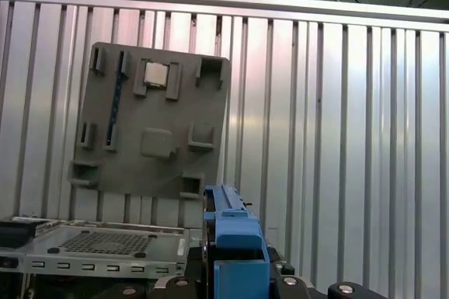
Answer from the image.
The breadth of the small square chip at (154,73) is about 0.031 metres.
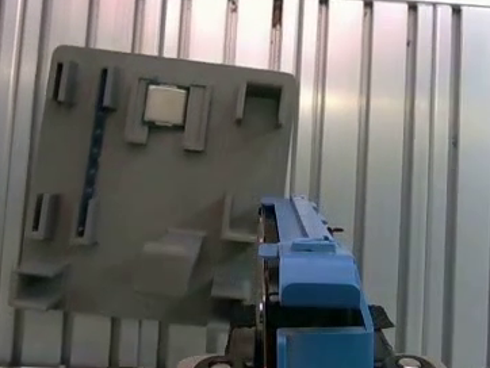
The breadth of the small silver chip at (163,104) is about 0.033 metres.
